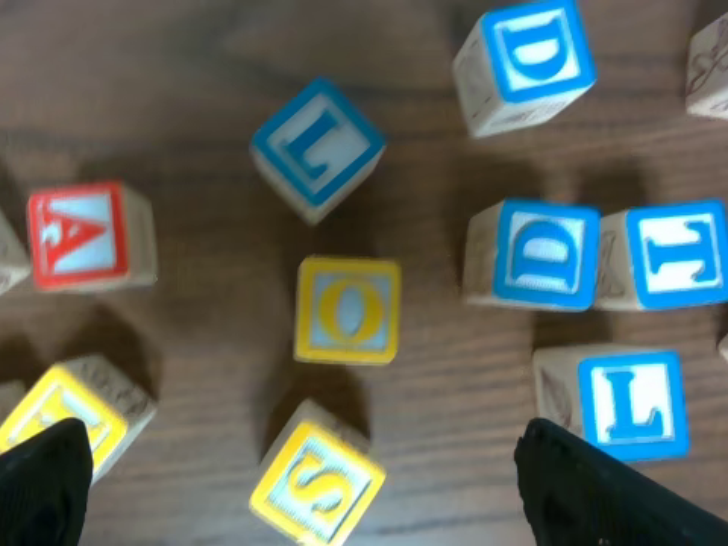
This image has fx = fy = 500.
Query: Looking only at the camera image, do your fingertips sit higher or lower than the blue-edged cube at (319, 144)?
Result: The fingertips are lower in the camera image.
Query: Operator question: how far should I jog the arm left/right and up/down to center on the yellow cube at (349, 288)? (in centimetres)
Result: Adjust 1.5cm right and 0.4cm up.
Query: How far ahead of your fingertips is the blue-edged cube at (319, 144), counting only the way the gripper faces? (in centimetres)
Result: 8.0cm from the fingertips.
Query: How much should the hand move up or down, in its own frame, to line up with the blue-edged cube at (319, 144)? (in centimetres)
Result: 4.2cm up in the tool frame.
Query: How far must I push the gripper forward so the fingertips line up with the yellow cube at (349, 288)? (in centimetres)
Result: Roughly 5.7cm ahead of the tips.
